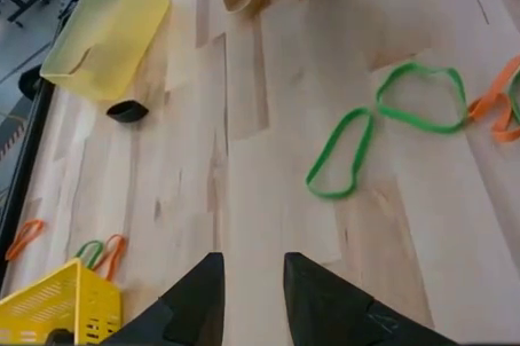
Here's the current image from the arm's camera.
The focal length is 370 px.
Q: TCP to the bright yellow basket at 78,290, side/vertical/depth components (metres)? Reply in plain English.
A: Head 0.13 m left, 0.11 m down and 0.16 m forward.
